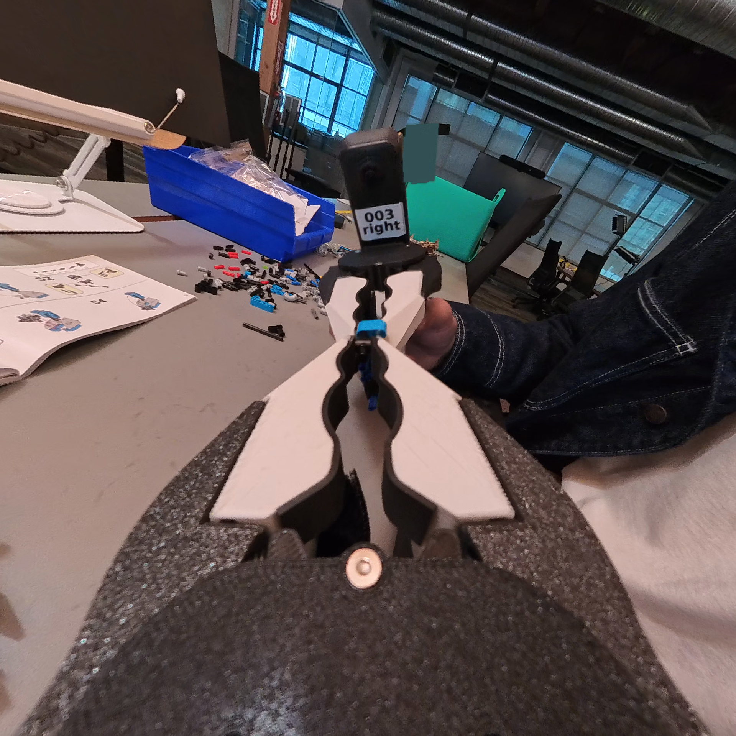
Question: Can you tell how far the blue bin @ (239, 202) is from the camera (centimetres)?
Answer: Maybe 51.6 centimetres.

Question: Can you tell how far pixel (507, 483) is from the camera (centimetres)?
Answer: Maybe 7.0 centimetres.

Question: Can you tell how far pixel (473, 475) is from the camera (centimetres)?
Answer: Maybe 7.2 centimetres.

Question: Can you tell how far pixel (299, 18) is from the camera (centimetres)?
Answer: Maybe 465.3 centimetres.

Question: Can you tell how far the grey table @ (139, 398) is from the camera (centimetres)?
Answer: Maybe 22.9 centimetres.

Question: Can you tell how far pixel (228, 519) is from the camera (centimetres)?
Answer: Maybe 6.3 centimetres.

